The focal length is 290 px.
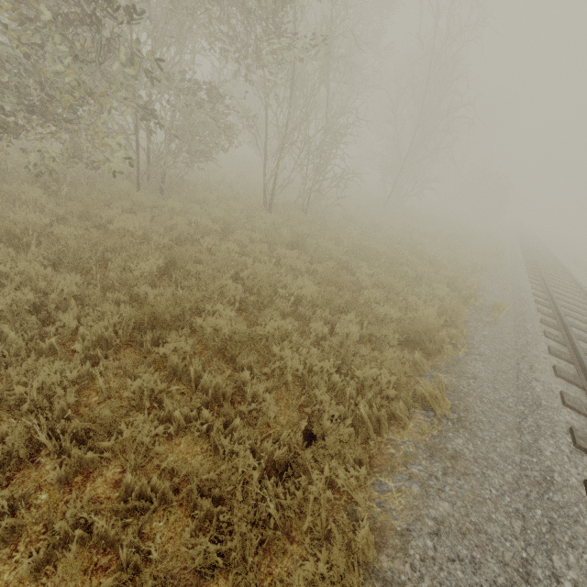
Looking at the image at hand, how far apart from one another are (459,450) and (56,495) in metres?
4.11

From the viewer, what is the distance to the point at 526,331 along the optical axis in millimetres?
7035

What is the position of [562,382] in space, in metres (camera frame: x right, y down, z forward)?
(4.78, 1.57, 5.21)

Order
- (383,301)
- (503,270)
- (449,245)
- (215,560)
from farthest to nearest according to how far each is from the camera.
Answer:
(449,245) > (503,270) > (383,301) > (215,560)

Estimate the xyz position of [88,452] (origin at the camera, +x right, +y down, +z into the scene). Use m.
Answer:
(-1.82, 1.41, 2.61)

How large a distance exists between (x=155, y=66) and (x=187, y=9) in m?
1.71

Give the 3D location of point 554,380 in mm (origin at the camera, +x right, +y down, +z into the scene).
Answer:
(4626, 1537, 5203)

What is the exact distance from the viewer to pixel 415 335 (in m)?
5.75

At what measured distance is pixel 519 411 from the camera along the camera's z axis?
4367 mm

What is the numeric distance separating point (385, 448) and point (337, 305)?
11.0 feet

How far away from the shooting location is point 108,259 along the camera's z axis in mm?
5727

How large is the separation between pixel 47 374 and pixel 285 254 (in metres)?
6.14

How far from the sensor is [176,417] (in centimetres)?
317

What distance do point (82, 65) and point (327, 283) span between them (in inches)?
252

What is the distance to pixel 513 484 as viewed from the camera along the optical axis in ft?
10.5

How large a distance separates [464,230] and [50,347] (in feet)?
79.4

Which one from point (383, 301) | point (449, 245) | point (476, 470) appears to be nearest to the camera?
point (476, 470)

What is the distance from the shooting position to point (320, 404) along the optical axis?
3.91 metres

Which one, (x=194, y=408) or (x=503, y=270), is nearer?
(x=194, y=408)

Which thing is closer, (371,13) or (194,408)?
(194,408)

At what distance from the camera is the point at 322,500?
2.44m

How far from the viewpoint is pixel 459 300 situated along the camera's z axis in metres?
8.44

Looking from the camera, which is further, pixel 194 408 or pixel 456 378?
pixel 456 378
